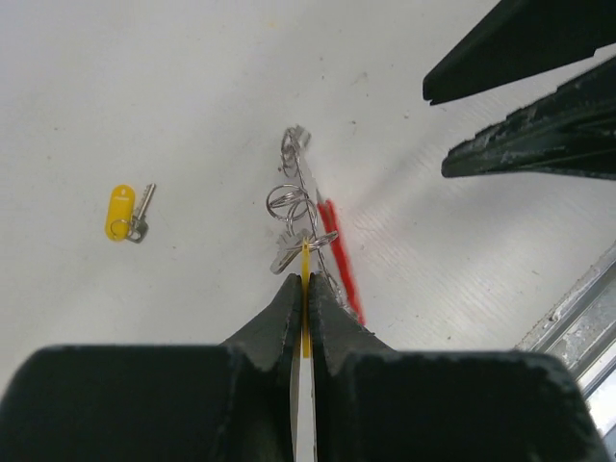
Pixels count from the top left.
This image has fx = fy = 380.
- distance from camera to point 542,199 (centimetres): 29
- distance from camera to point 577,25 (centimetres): 11
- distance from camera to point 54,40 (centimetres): 34
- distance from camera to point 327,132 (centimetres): 31
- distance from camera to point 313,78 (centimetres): 32
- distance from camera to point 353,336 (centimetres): 8
